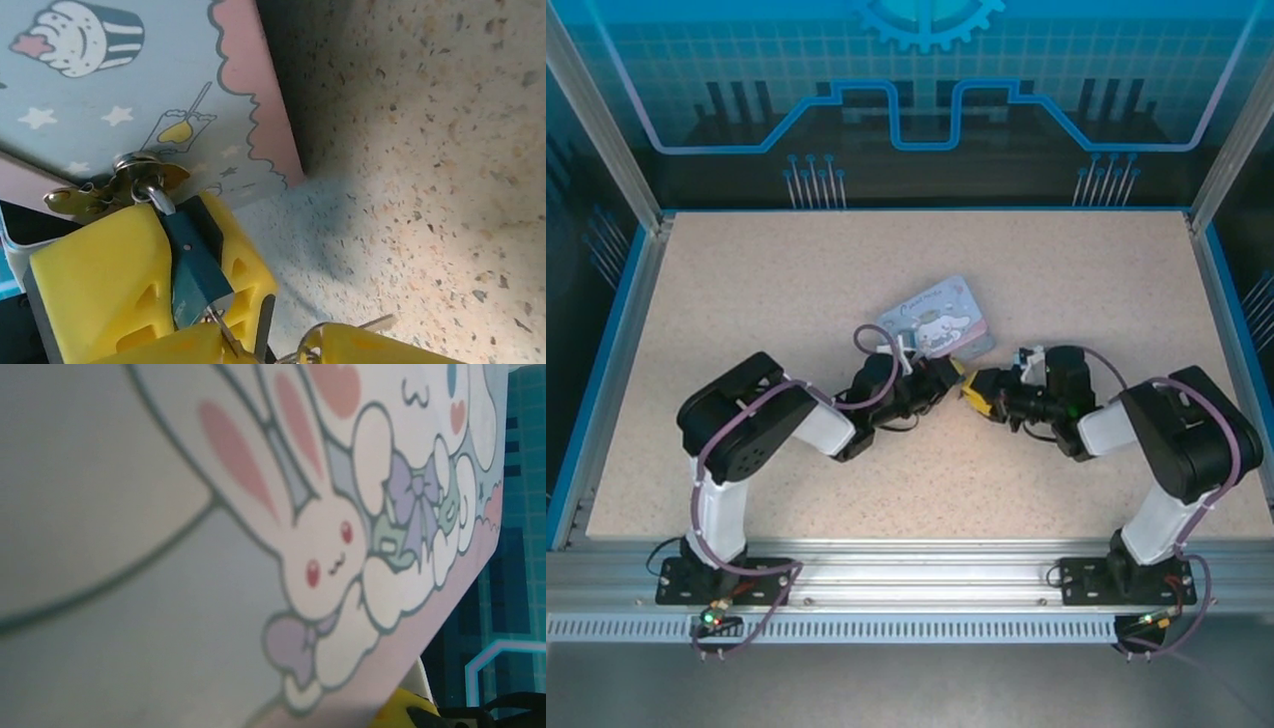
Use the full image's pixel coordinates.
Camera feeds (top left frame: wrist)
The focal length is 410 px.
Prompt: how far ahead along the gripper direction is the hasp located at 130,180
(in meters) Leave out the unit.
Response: 0.042

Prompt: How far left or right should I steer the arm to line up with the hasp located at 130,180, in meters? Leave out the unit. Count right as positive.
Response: -0.042

